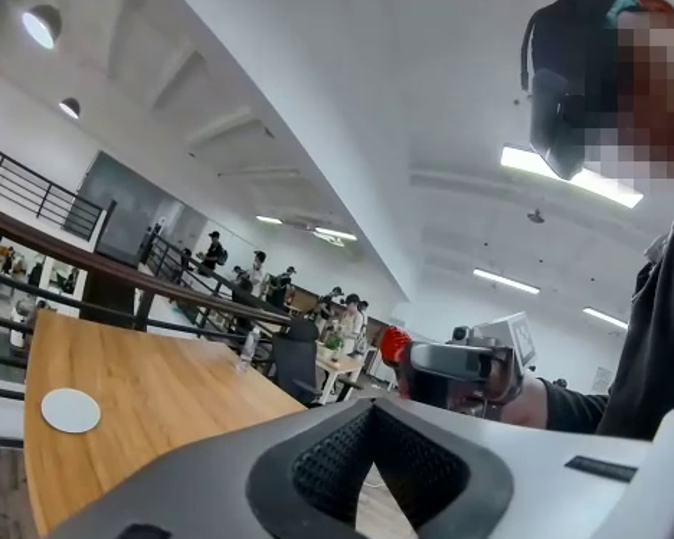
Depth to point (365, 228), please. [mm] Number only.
2069

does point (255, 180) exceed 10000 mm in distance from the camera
no

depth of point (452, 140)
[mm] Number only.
1871

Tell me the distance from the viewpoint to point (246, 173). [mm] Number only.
4581

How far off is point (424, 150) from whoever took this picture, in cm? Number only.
217.6

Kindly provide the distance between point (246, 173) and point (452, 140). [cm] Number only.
417.2

